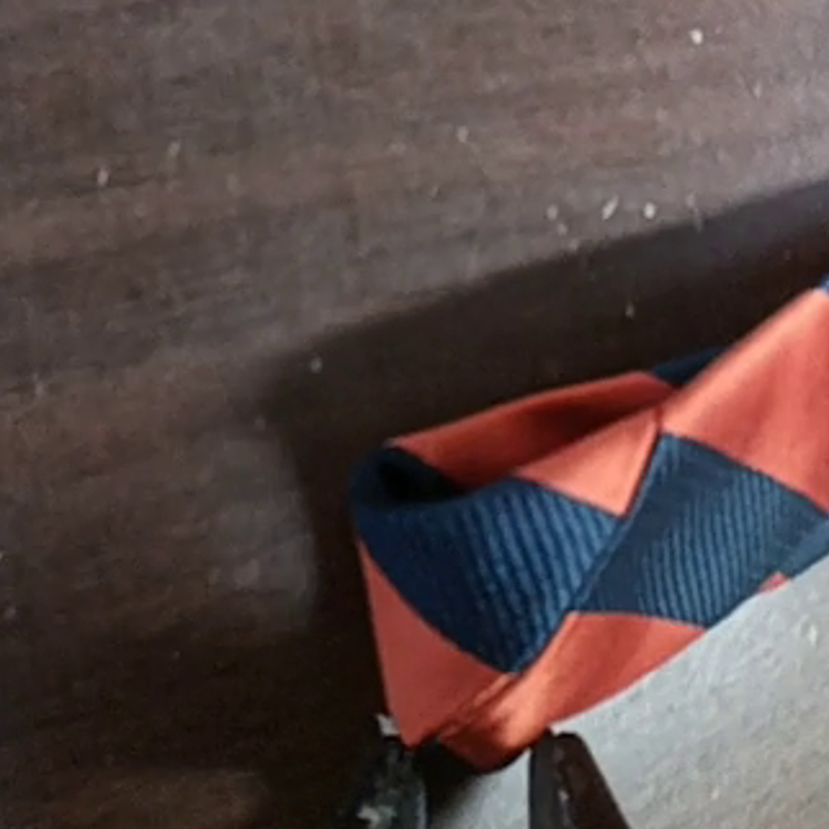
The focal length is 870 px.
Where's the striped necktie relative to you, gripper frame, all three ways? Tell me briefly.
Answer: 0.9 centimeters to the right, 2.9 centimeters up and 0.8 centimeters forward.
